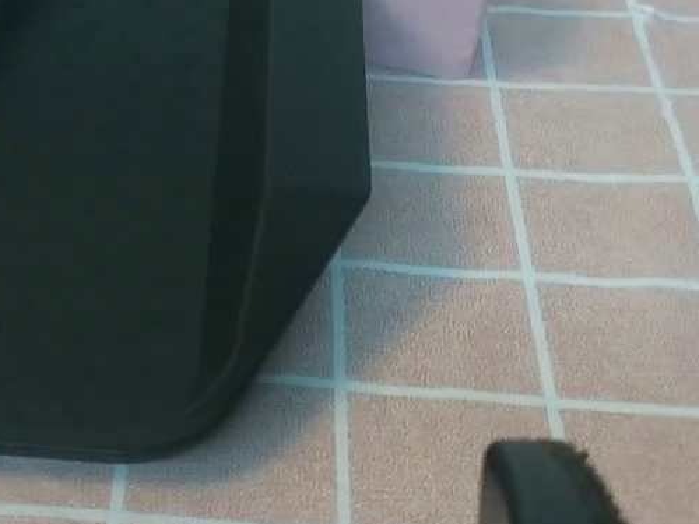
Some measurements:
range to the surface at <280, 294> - 0.308m.
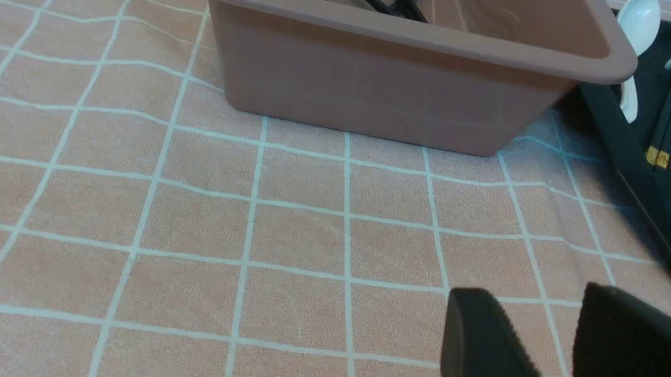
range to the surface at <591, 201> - 0.335m.
